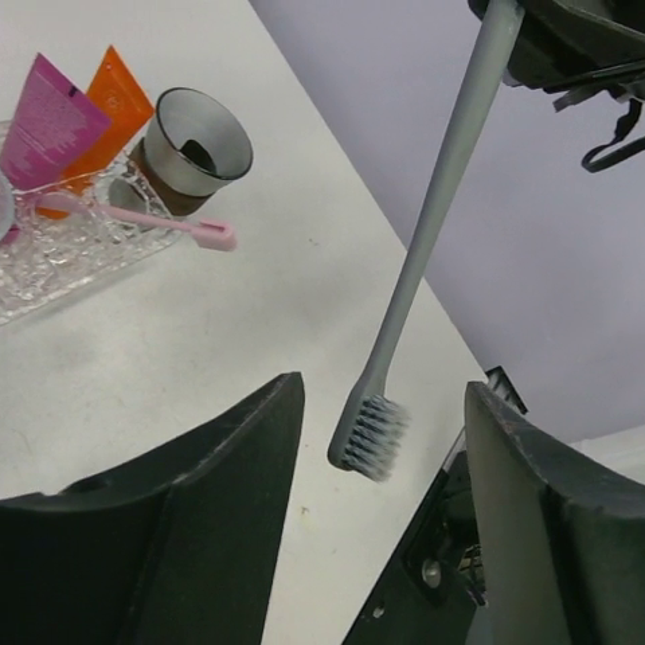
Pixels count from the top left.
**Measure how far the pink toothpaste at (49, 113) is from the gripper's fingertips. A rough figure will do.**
275 mm

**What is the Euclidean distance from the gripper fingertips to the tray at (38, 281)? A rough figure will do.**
351 mm

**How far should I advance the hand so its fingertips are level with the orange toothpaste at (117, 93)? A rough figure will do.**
233 mm

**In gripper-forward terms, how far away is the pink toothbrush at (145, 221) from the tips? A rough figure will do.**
208 mm

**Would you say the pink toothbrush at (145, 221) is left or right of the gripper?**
left

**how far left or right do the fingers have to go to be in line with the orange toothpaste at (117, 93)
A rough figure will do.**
left by 173 mm

